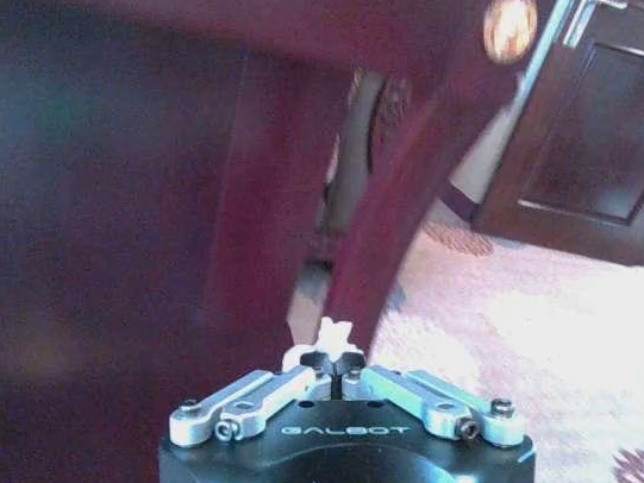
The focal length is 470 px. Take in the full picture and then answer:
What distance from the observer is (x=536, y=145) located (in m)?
1.682

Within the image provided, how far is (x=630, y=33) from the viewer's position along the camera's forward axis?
1.497 m

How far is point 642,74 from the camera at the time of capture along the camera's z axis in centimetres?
155.7

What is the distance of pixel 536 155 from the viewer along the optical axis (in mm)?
1692
